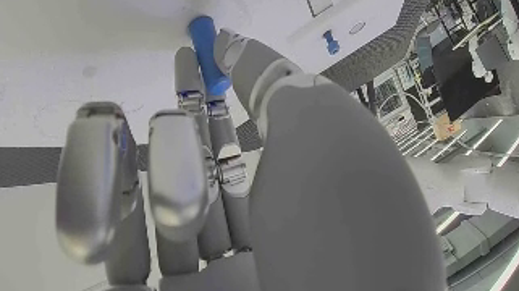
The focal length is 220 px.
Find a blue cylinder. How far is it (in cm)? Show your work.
Pixel: (201, 31)
Edges: (198, 16), (221, 96)
Apparent size = sqrt((221 - 198)^2 + (96 - 16)^2) = 83 px
True size: about 4.7 cm
Depth = focal length * true size / apparent size = 220 * 4.7 / 83 = 12.5 cm
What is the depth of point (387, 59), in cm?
50.3
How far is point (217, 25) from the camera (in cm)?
15.4
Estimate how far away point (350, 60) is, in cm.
37.3
